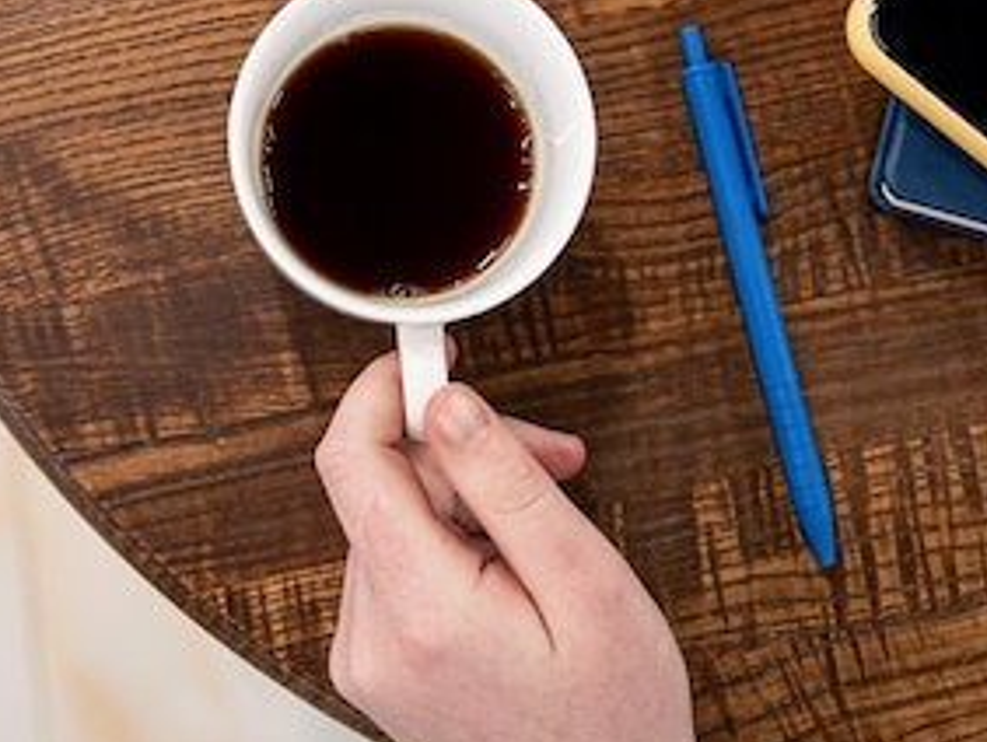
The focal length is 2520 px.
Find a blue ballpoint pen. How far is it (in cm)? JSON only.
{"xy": [757, 278], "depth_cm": 62.3}
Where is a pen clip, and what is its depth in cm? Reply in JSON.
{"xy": [743, 134], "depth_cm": 62.8}
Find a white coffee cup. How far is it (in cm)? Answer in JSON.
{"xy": [502, 50], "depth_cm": 60.5}
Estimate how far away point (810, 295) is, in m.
0.631
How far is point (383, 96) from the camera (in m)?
0.615
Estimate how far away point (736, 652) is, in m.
0.629
